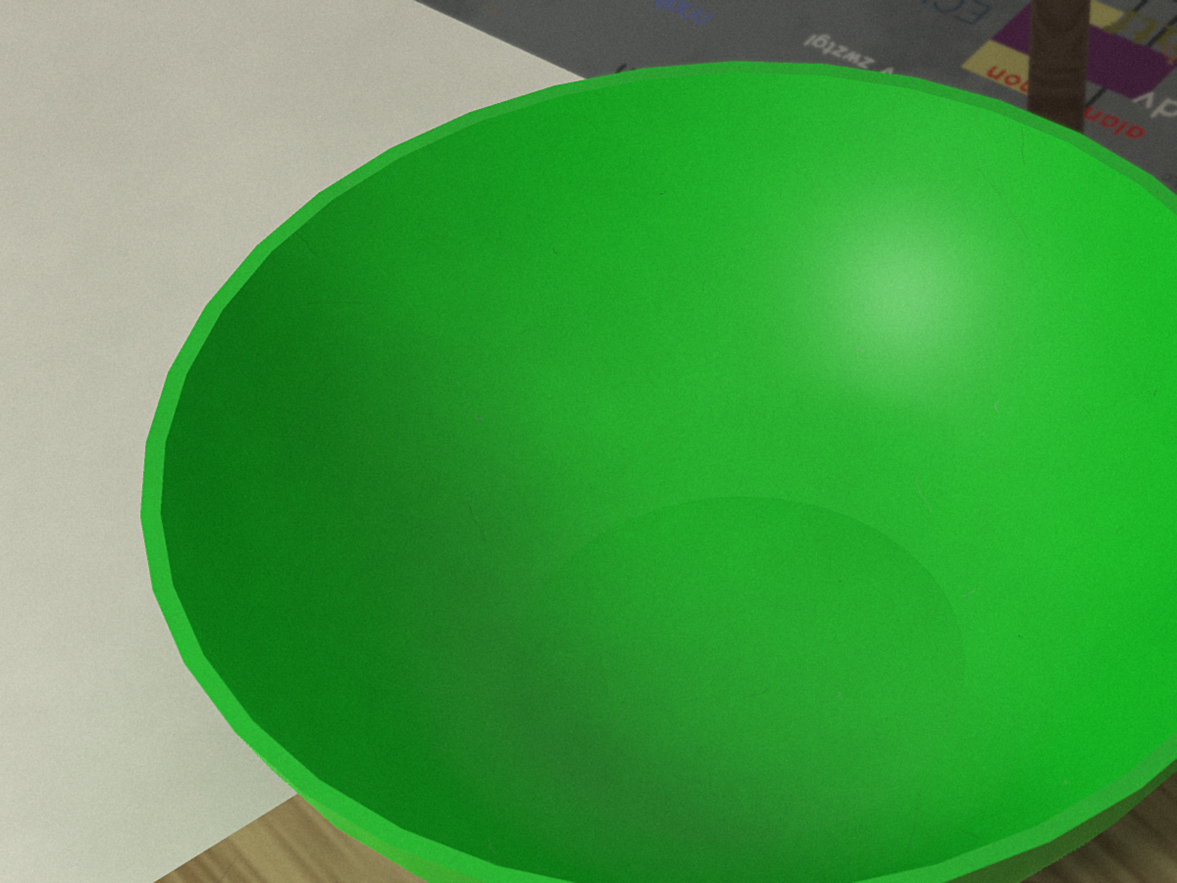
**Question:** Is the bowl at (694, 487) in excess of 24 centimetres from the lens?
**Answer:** Yes.

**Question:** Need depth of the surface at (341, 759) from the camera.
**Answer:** 47.9 centimetres.

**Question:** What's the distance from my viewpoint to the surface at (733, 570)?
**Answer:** 52.9 centimetres.

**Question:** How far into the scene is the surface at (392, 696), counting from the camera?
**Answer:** 50.4 centimetres.

